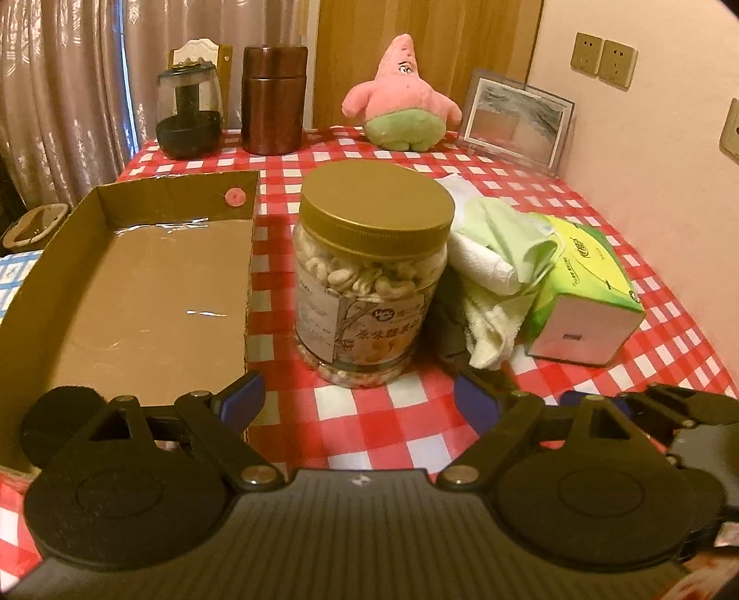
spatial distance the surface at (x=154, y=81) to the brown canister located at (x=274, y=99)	1135 mm
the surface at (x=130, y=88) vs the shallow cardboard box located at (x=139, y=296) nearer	the shallow cardboard box located at (x=139, y=296)
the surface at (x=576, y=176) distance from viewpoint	562 mm
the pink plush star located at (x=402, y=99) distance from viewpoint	510 mm
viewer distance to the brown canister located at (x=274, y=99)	471 mm
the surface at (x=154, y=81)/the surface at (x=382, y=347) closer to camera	the surface at (x=382, y=347)
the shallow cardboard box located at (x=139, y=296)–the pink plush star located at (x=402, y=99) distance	486 mm
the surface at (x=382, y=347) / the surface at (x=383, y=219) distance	85 mm
